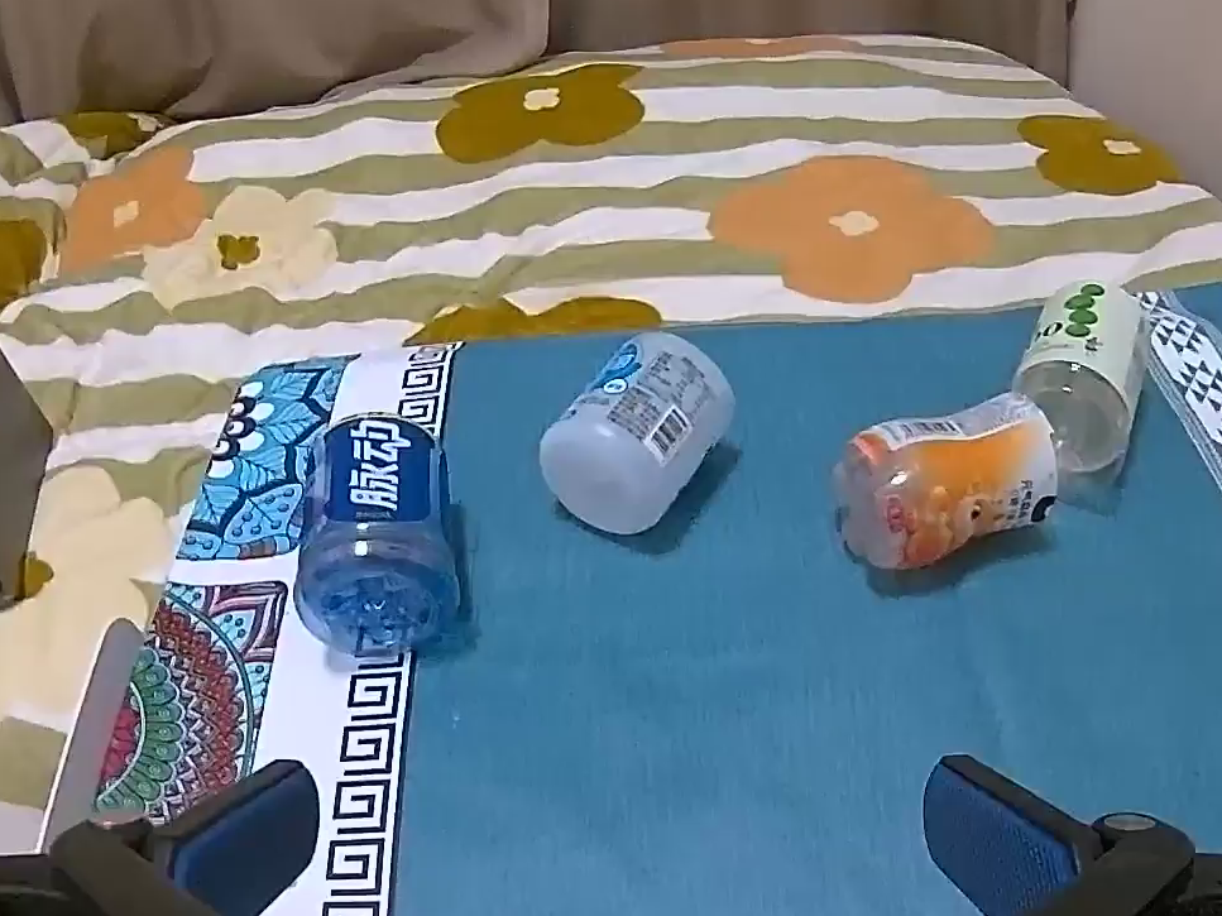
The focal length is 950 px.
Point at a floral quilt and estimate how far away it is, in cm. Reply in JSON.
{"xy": [514, 182], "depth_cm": 100.8}
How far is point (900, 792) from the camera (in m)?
0.325
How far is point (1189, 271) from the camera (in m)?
0.756
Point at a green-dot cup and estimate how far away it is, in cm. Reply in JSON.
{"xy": [1083, 378], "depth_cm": 38.3}
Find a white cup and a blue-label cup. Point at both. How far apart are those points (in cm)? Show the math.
White cup: pixel (637, 431), depth ≈ 38.1 cm
Blue-label cup: pixel (382, 536), depth ≈ 35.2 cm
Difference in the image plane ≈ 10.7 cm
Depth difference = 38.1 − 35.2 = 2.9 cm
Straight-line distance = √(difference in the image plane² + depth difference²) = √(10.7² + 2.9²) = 11.1 cm
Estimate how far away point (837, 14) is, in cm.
134.6
